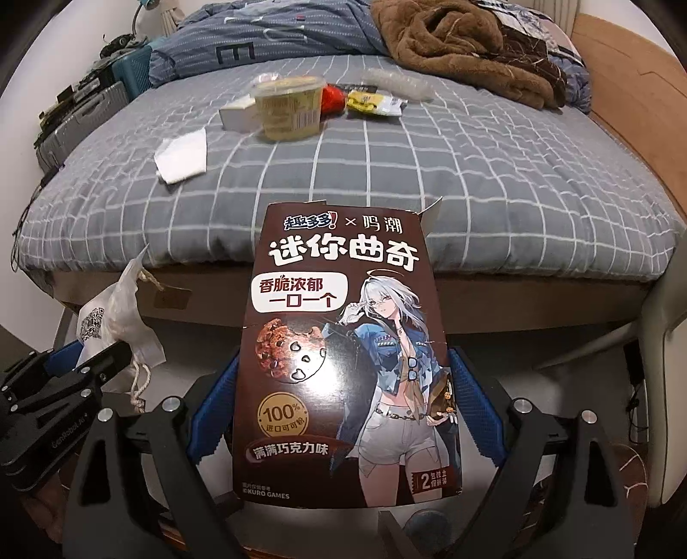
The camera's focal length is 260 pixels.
**How much farther from the camera is the surface at x=143, y=145 than the surface at x=313, y=233? Roughly is fine.**
roughly 0.17 m

**Out of the surface at x=307, y=79 and the surface at x=413, y=446, which one is the farther away?**
the surface at x=307, y=79

**Say the depth of the surface at x=405, y=482. Roughly is fine.**
roughly 0.07 m

